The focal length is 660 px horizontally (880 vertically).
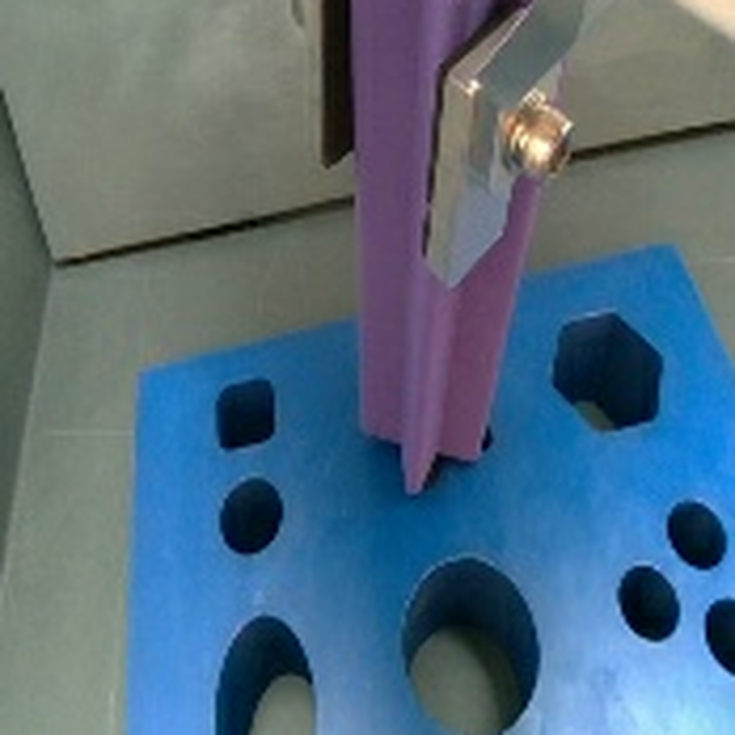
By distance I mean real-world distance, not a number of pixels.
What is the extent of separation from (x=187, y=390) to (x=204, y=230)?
12.6cm

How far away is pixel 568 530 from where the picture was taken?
0.23 meters

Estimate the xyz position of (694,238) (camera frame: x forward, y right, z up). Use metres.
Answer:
(0.345, 0.172, 0.051)

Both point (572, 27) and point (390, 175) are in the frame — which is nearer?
point (572, 27)

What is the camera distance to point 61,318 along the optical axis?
1.150 feet

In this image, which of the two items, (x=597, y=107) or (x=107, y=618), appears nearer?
(x=107, y=618)

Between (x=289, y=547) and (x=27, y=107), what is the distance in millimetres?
243

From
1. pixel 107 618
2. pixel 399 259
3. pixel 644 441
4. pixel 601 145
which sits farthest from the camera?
pixel 601 145

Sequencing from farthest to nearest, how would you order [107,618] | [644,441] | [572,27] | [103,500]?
1. [103,500]
2. [107,618]
3. [644,441]
4. [572,27]

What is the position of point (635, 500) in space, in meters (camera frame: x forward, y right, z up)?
(0.232, 0.093, -0.034)

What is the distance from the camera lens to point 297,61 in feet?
1.15

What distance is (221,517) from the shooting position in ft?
0.80

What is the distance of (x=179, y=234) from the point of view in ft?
1.20

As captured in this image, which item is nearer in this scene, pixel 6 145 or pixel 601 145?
pixel 6 145

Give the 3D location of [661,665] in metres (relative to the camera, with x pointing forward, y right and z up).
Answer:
(0.208, 0.091, -0.069)

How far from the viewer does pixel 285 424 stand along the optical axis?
0.26m

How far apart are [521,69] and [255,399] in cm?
18.3

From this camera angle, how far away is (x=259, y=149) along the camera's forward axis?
0.36 m

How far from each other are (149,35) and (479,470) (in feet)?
0.80

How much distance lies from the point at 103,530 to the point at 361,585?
13.5 cm

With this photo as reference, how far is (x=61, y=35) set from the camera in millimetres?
338

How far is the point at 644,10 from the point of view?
1.167 ft

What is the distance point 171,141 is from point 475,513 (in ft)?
0.75
